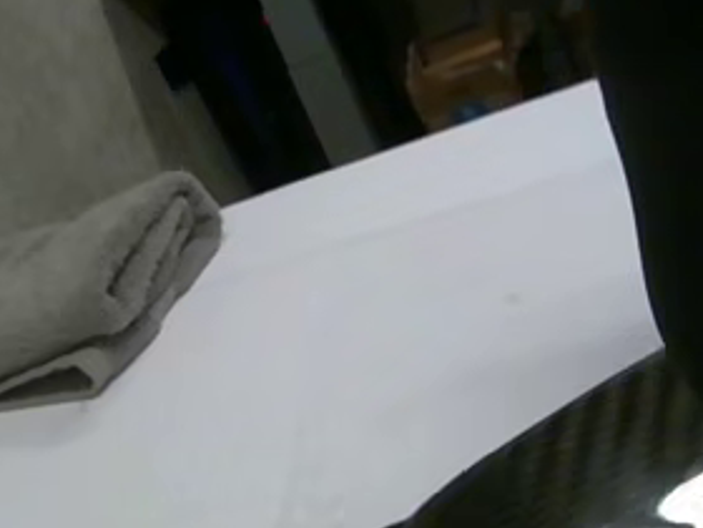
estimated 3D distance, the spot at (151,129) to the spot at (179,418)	127 centimeters.
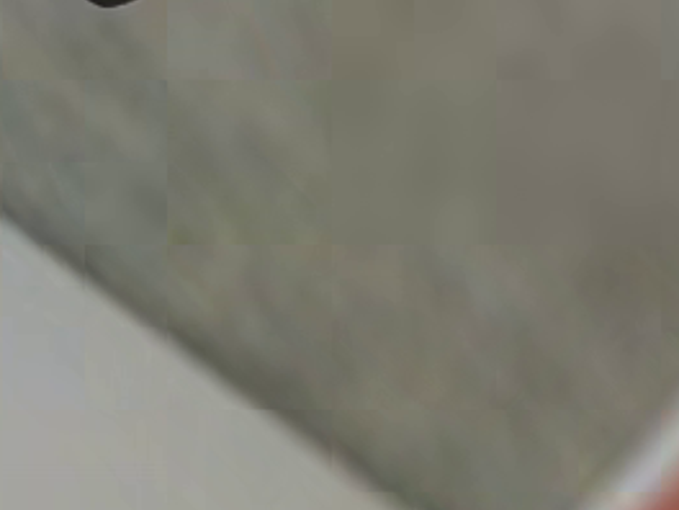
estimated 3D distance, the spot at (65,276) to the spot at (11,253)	3 centimeters.
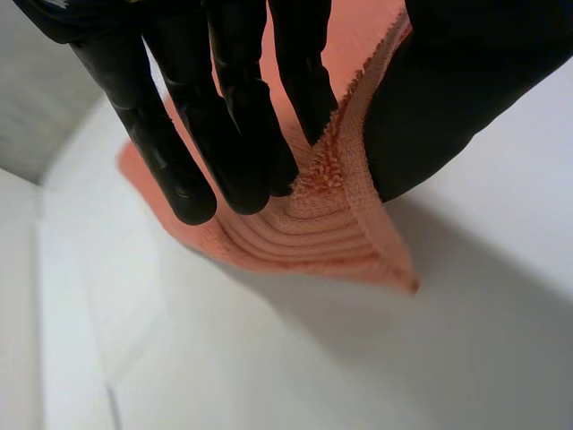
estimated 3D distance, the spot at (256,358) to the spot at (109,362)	13 centimeters.
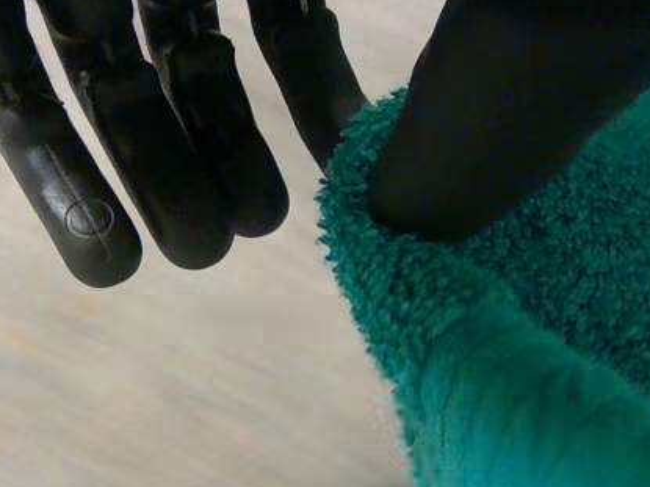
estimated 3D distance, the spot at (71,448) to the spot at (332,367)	27 centimeters.
